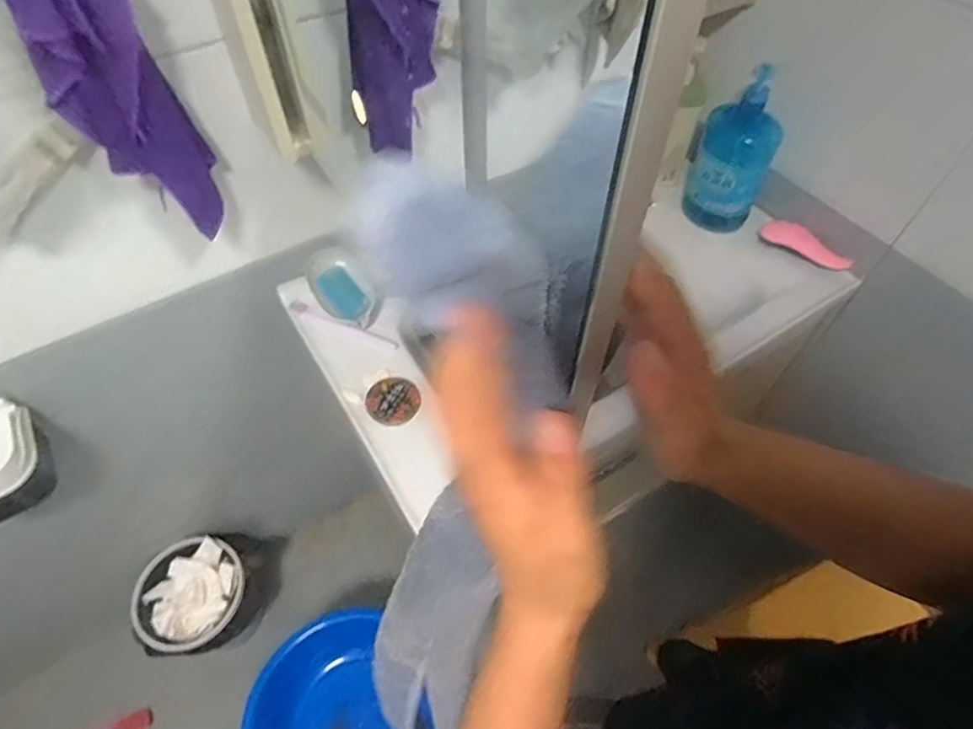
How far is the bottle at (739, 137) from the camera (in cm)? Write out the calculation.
Opposite edges: (769, 63), (700, 227)
Real size ≈ 28.5 cm
Size in pixels = √((769 - 700)² + (227 - 63)²) = 178 px
Focal length ≈ 570 px
Distance = focal length × real size / size in pixels = 570 × 28.5 / 178 = 91.3 cm
